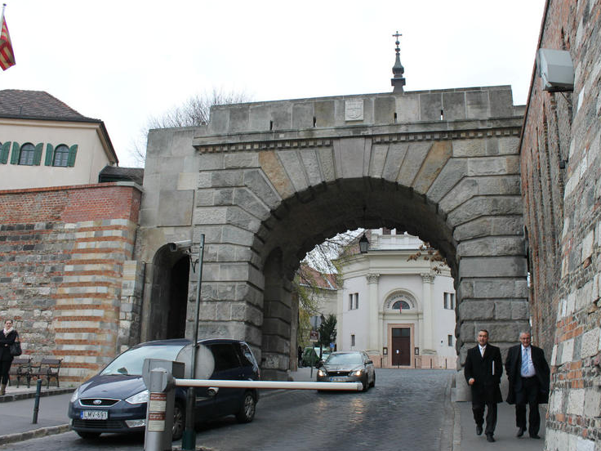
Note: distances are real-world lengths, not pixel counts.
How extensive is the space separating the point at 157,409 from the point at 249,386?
113 centimetres

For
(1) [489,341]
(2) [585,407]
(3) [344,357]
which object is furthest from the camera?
(3) [344,357]

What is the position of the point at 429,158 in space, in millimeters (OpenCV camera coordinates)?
(3019, -1552, 13730)

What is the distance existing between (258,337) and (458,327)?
17.0 feet

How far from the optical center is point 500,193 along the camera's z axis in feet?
43.1

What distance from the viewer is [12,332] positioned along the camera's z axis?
41.4ft

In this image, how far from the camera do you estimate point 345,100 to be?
14619mm

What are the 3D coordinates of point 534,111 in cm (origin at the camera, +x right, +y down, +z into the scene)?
(421, -205, 1052)

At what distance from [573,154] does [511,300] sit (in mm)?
6986

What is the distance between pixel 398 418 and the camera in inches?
440

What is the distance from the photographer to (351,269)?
52782 mm

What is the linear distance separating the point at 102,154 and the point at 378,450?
20933mm

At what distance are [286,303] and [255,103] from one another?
20.2ft

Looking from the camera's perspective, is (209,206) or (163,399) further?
(209,206)

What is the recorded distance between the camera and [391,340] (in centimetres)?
4954

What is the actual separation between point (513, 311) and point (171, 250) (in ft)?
28.0

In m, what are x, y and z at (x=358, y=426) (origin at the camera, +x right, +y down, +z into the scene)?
(1.01, 3.48, 10.21)

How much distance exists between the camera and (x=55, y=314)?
15.2 metres

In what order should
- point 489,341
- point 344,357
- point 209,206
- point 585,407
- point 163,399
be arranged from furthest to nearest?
point 344,357
point 209,206
point 489,341
point 163,399
point 585,407

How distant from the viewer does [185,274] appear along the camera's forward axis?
17900 mm

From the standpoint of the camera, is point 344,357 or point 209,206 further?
point 344,357

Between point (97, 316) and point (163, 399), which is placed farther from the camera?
point (97, 316)

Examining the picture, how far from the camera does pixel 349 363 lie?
1824cm
